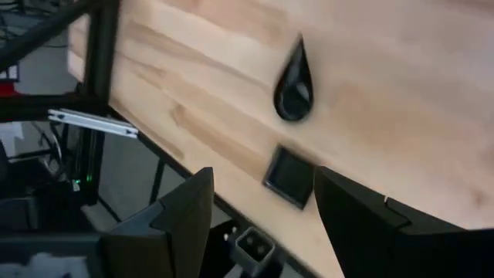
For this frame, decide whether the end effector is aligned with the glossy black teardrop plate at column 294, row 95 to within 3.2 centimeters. Nope
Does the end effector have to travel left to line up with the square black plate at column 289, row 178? Nope
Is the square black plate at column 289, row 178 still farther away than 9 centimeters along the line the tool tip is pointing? Yep
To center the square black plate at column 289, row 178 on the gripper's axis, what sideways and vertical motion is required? Right 4.3 centimeters, down 10.3 centimeters
